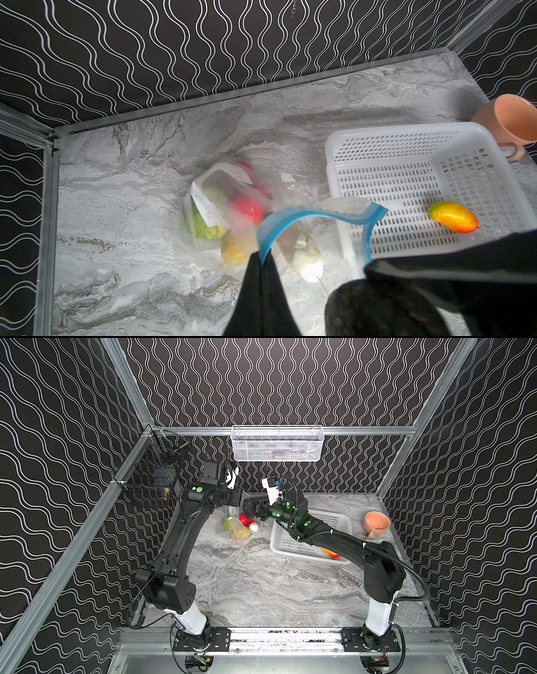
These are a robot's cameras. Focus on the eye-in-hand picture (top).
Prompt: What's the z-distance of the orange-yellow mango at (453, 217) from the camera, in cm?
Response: Close to 37.7 cm.

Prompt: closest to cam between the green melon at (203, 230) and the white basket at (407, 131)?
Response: The green melon, by the look of it.

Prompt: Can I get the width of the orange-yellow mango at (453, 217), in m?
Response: 0.049 m

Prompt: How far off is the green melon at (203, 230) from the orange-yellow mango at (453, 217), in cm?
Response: About 48.7 cm, straight-line.

